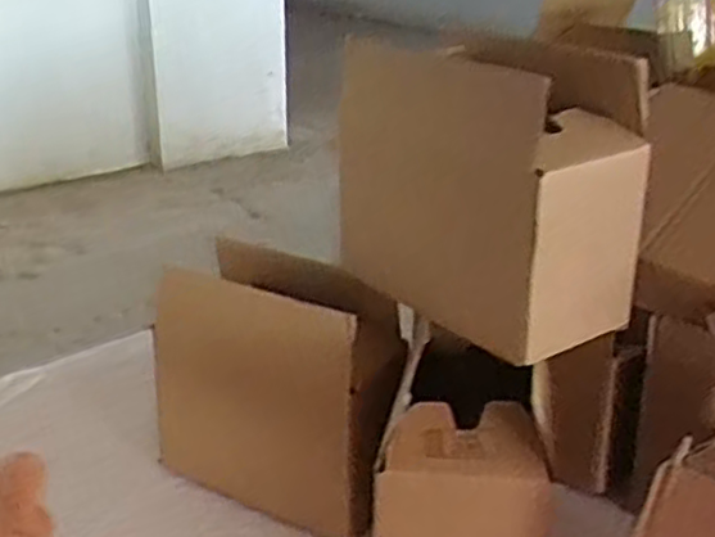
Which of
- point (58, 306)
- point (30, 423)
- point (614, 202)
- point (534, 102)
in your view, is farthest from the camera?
point (58, 306)

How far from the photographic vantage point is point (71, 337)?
2411 millimetres

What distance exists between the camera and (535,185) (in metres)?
0.458

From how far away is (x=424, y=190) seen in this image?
0.553m

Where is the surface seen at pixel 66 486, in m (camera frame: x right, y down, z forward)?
(-0.218, 0.163, 0.673)

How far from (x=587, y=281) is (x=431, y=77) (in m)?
0.149

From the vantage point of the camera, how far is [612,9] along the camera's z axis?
1232 millimetres

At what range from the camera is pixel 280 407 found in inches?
23.68

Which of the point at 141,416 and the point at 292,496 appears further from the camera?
the point at 141,416

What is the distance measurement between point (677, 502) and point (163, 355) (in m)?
0.379

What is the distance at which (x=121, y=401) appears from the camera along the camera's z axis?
2.507 feet

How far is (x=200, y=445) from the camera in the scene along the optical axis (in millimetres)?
656

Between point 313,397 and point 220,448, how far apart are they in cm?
10.8

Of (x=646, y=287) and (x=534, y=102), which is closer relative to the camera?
(x=534, y=102)

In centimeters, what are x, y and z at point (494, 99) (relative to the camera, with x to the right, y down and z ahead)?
(7.3, -9.0, 47.6)

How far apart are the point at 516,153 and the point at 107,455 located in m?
0.419

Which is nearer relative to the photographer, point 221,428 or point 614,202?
point 614,202

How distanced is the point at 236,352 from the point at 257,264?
0.105m

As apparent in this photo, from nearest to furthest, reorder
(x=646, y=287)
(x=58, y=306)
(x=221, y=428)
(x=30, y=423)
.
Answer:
(x=646, y=287) → (x=221, y=428) → (x=30, y=423) → (x=58, y=306)

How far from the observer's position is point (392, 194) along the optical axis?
58.2 cm

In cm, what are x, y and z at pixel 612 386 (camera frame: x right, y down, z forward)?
(17.9, 8.3, 62.8)

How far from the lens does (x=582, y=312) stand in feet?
1.703

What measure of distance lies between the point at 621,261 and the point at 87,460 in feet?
1.418
